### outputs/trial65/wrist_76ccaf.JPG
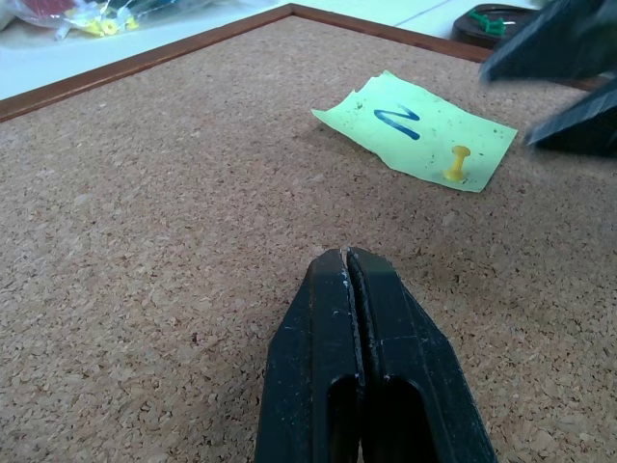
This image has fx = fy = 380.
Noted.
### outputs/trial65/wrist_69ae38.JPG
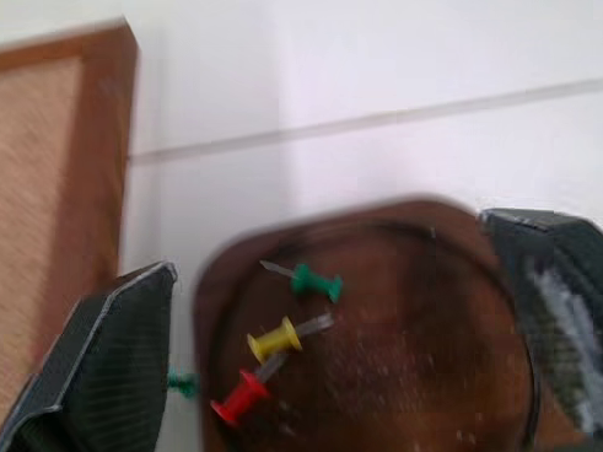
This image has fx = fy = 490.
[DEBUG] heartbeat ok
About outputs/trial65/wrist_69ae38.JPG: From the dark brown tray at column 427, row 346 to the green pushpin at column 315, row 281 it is 1.5 inches.
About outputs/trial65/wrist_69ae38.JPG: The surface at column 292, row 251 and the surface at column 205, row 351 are 1.7 inches apart.
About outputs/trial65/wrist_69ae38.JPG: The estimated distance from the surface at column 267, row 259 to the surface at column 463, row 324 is 2.5 inches.
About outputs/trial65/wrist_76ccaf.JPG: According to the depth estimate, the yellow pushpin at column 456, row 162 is 5.9 inches from the camera.
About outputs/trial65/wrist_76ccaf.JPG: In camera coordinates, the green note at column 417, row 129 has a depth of 6.7 inches.
